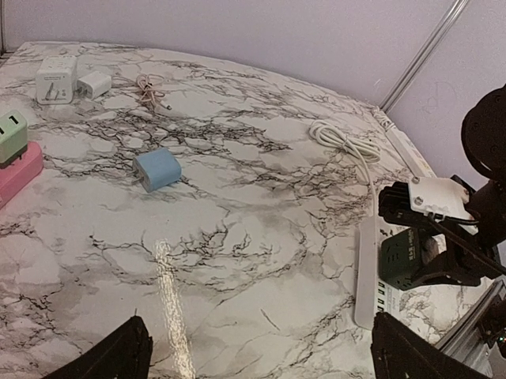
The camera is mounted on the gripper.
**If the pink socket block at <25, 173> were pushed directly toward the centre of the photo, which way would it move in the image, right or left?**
right

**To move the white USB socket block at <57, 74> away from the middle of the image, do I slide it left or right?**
left

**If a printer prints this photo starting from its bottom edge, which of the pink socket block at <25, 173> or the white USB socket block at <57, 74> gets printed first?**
the pink socket block

